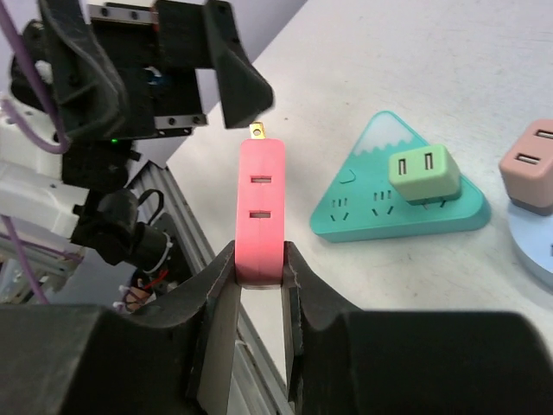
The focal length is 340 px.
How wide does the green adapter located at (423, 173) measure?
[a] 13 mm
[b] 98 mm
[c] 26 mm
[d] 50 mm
d

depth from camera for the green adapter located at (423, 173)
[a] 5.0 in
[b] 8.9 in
b

